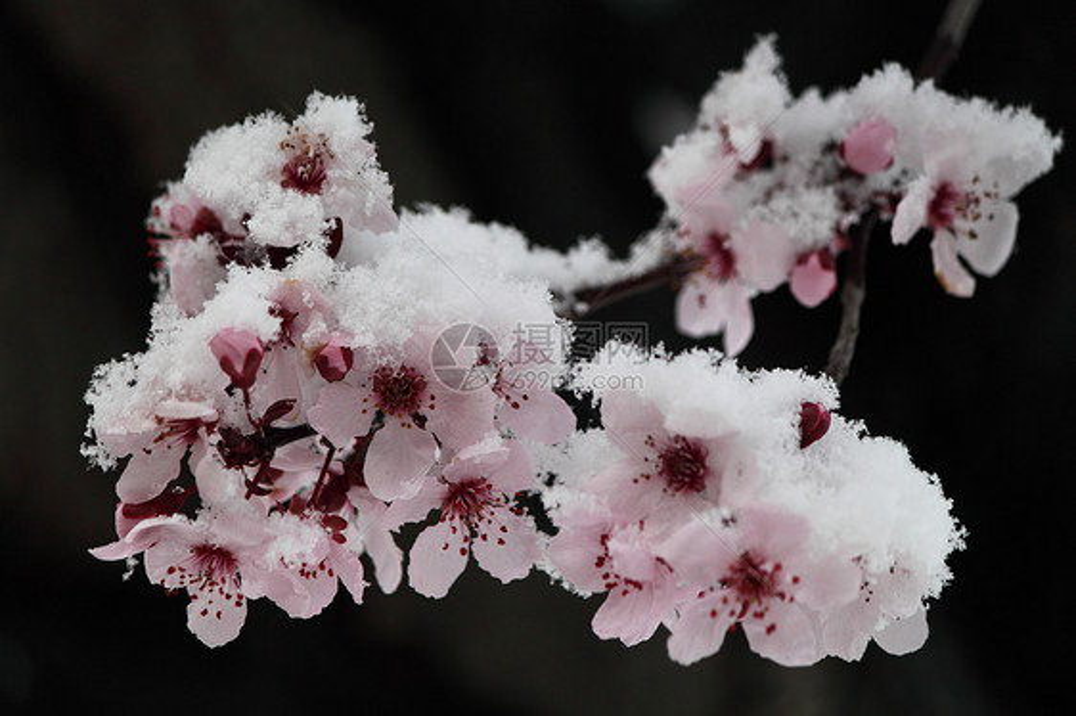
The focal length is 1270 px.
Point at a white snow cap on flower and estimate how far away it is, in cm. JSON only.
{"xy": [741, 514], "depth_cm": 15.1}
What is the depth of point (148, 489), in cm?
17.0
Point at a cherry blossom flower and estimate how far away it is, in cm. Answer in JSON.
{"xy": [755, 586], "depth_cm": 15.3}
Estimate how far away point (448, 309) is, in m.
0.161
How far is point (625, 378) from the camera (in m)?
0.161
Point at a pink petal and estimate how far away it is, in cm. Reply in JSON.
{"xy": [437, 559], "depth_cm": 18.2}
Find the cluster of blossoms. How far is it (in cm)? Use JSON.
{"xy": [475, 381], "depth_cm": 16.3}
